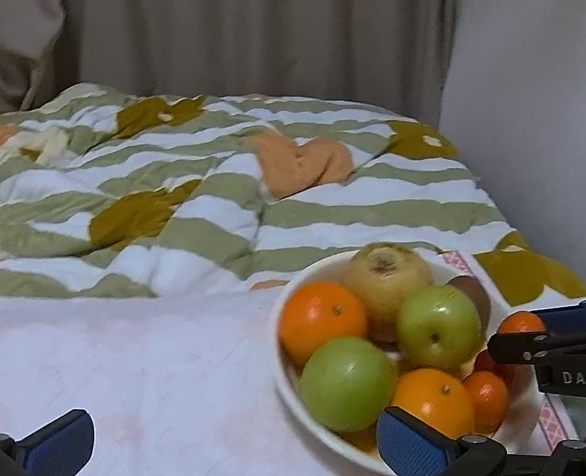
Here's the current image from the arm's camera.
How far is the rumpled floral green-striped quilt at <137, 201> from me, looking through this camera? Measure in centimetres. No need to be exact. Leave out the unit.
76
Estimate the distance between the camera and the mandarin at <520, 322>. Measure in centimetres. No need to be exact. Leave out the unit.
26
Find the distance between the white bowl at <291, 385> and the camera. Measure in centimetres. No need to be exact. Leave out the unit.
27
How far would I have to move to get from the white bowl at <291, 385> to the spot at pixel <158, 201> in a straight line? Measure in centimetres. No need to be exact. Leave out the unit.
58
What depth would a depth sensor at the camera report for the cloth at <125, 373>? Measure in centimetres. No need to be exact. Leave out the unit.
30
Okay, the spot at pixel <89, 81> versus the yellowish pear at <386, 271>: which one's closer to the camera?
yellowish pear at <386, 271>
need distance the mandarin at <520, 322> to the cloth at <125, 373>
Measure in centimetres. No need to be exact. Leave out the unit.
27
Based on this photo, what's the distance between the rumpled floral green-striped quilt at <137, 201> and the yellowish pear at <386, 271>? Measure in centimetres. No need to be exact. Leave out the unit.
56
